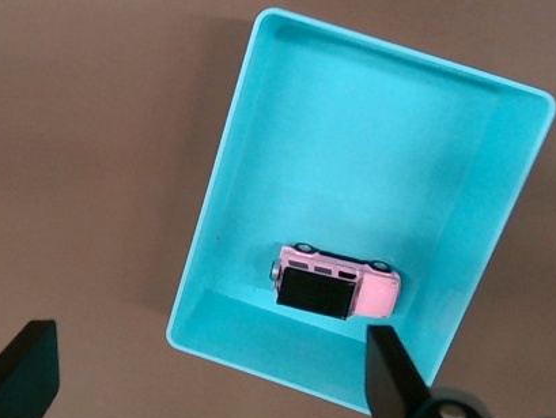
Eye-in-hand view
Query: Under 6.9 inches from my fingertips to the pink jeep toy @ [318, 281]? Return a boolean.
Result: False
